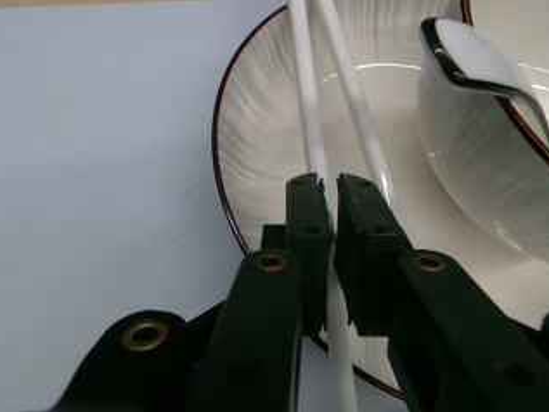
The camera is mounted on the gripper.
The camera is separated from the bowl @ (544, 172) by 8 centimetres.
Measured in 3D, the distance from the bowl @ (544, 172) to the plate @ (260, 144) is 9 centimetres.
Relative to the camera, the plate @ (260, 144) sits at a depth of 15 centimetres.
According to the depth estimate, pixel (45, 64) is 17 centimetres from the camera.
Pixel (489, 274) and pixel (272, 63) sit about 12 centimetres from each other.
